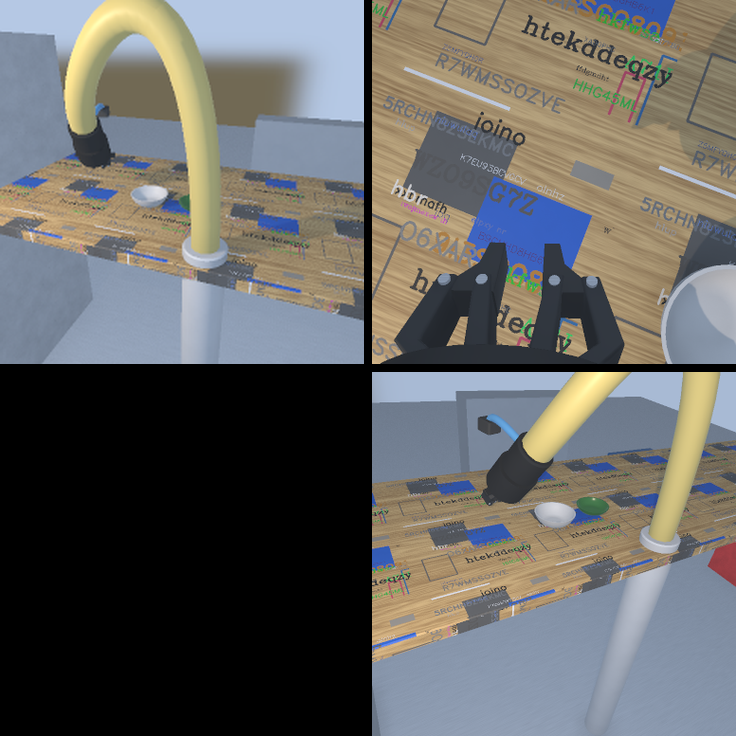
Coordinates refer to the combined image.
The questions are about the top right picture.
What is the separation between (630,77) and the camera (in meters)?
0.216

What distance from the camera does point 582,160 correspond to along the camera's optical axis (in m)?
0.210

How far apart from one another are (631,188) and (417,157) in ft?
0.609

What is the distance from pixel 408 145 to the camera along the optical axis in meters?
0.215

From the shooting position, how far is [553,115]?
214 millimetres

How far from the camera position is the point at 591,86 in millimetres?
216

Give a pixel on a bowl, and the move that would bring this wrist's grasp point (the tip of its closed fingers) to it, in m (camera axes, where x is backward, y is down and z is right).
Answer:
(729,319), offset (-0.069, 0.071, 0.152)

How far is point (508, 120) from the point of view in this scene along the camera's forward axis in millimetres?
215

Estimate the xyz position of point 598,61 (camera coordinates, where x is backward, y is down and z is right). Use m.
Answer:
(-0.218, -0.108, 0.040)

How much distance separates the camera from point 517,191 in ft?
0.687

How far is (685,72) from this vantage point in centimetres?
21.5

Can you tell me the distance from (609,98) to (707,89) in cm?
8.6

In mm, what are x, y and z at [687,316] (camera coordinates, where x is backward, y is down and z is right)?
(-194, 106, 106)

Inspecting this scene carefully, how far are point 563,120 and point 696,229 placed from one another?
5.71 inches

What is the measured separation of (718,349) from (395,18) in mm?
394
